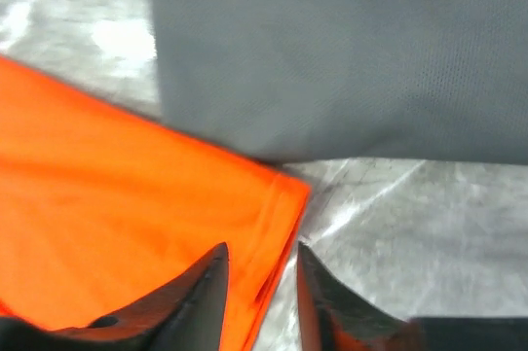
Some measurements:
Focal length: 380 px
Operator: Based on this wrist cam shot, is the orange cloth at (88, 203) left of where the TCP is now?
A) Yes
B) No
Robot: A)
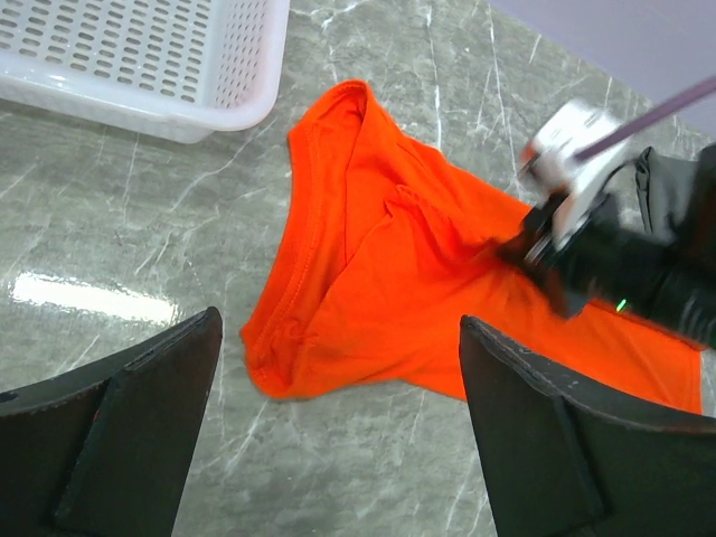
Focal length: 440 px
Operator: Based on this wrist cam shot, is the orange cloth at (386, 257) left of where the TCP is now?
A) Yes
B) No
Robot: B)
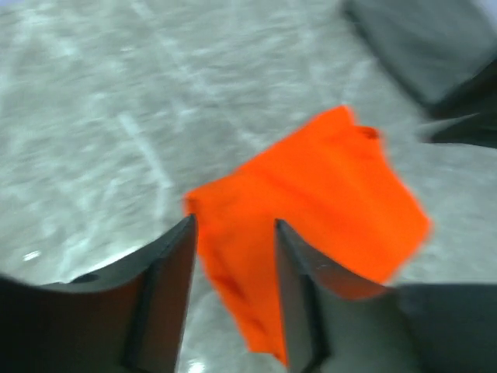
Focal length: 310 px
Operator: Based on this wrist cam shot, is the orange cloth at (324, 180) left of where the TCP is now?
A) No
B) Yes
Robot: A)
